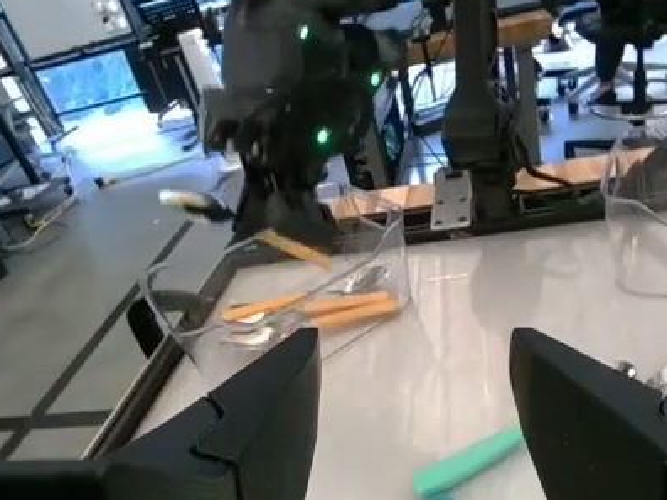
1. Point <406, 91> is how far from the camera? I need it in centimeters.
roughly 270.5cm
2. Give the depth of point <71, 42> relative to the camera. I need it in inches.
roughly 182.1in
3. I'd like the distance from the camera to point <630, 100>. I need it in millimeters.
roughly 2754mm
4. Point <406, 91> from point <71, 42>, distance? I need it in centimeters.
roughly 330.6cm
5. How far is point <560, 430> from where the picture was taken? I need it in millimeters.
roughly 81mm
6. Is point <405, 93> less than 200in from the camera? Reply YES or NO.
YES
